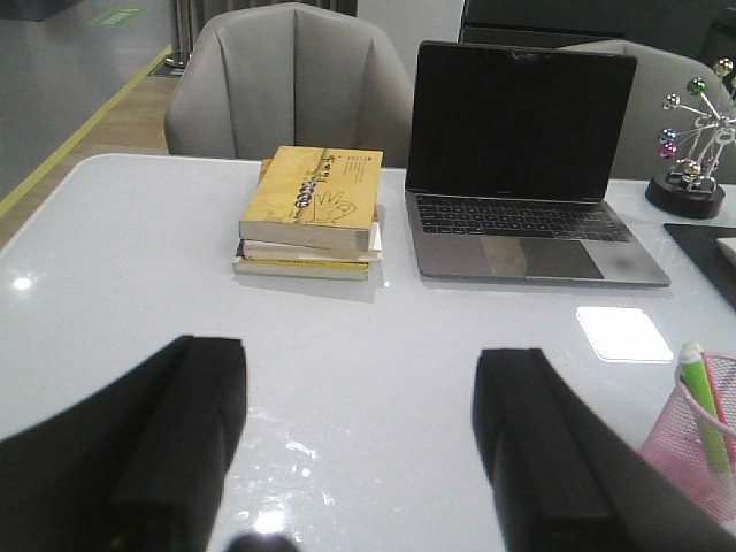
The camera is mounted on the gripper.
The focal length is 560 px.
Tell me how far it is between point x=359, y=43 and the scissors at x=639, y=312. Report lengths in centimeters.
not visible
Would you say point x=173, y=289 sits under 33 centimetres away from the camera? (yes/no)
no
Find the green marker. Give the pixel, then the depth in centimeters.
x=704, y=397, 40.5 centimetres
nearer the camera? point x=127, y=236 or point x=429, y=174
point x=127, y=236
